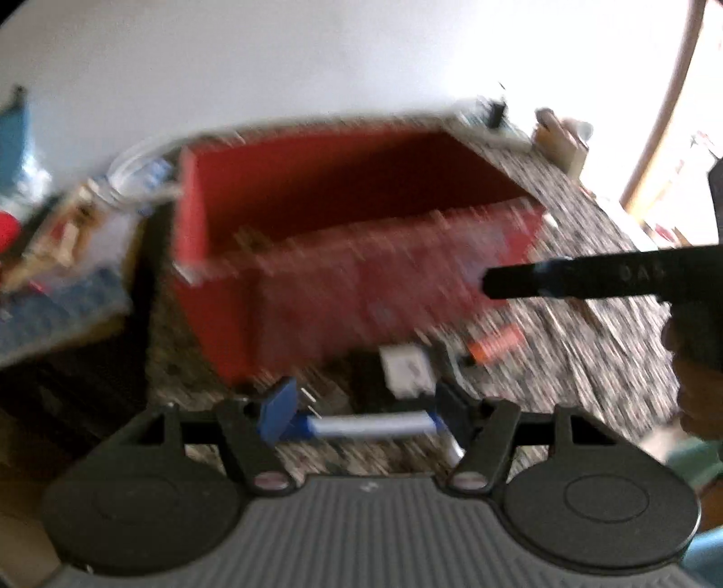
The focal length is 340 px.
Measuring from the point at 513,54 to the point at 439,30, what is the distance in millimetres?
235

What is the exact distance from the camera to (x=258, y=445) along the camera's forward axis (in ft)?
0.240

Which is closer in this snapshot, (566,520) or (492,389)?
(566,520)

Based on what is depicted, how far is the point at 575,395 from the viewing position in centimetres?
29.0

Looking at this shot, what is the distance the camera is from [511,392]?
0.944ft

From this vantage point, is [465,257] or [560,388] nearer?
[465,257]

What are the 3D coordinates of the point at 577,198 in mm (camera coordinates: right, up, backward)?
(420, 211, -576)

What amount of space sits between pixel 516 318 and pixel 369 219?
0.724 ft

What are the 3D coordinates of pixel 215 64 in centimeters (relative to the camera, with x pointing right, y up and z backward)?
(-31.7, 47.3, -49.5)

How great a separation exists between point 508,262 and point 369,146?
0.662 feet

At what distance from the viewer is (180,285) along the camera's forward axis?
17.0 cm

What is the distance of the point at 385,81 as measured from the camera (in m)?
0.649

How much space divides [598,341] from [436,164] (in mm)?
299

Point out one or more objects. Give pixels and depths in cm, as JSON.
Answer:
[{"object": "blue-capped silver tube", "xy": [368, 425], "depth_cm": 24.5}]

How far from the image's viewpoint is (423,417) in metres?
0.252

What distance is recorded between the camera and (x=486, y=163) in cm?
31.6

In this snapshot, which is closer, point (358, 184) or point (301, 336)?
point (301, 336)

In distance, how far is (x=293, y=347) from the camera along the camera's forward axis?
25.8cm
